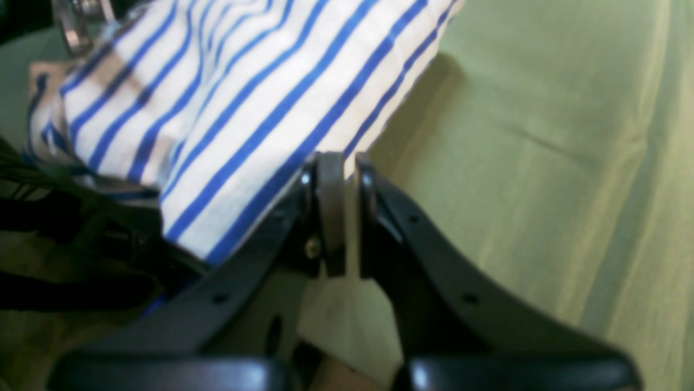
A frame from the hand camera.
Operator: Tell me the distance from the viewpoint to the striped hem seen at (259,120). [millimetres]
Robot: 132 millimetres.
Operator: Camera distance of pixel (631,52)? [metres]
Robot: 0.194 metres.
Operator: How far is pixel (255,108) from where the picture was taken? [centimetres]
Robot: 13.4 centimetres.
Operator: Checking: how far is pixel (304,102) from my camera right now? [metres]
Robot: 0.134 metres.
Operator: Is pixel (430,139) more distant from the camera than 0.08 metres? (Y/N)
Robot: Y.
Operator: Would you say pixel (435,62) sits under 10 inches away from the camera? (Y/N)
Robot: Y.
